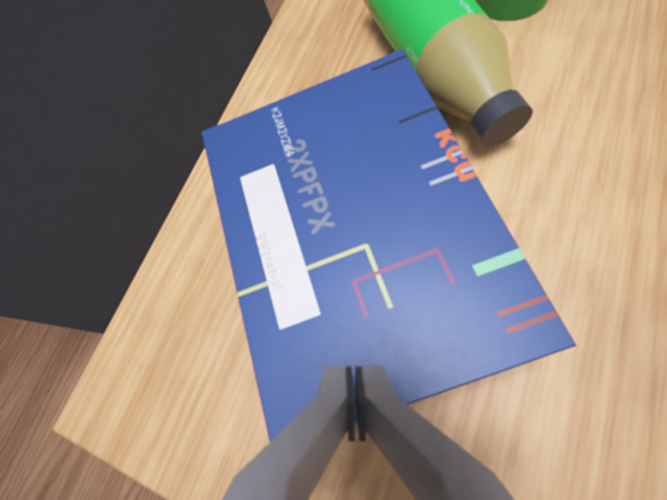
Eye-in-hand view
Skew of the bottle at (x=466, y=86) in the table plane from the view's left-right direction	69°
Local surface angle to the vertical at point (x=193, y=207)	90°
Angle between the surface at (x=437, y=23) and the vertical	67°
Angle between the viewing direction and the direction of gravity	23°
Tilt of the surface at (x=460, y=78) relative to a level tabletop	47°
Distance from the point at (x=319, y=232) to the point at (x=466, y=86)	4.7 in
